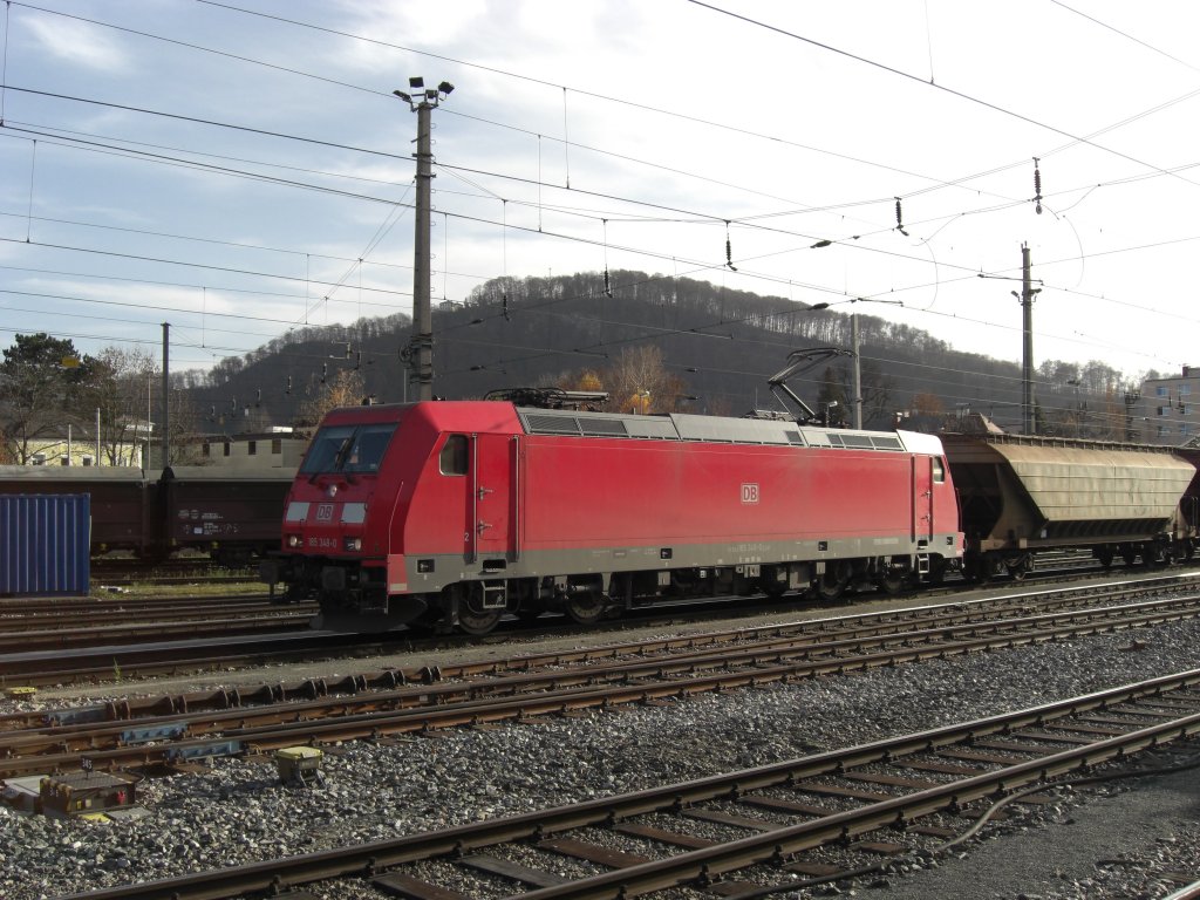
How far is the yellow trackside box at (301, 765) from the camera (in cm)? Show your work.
Opposite edges: (274, 758), (323, 758)
Actual size ≈ 36.1 cm
Size in pixels = 323 − 274 = 49 px
Focal length ≈ 1070 px
Depth = focal length × actual size ÷ size in pixels = 1070 × 36.1 ÷ 49 = 788.3 cm
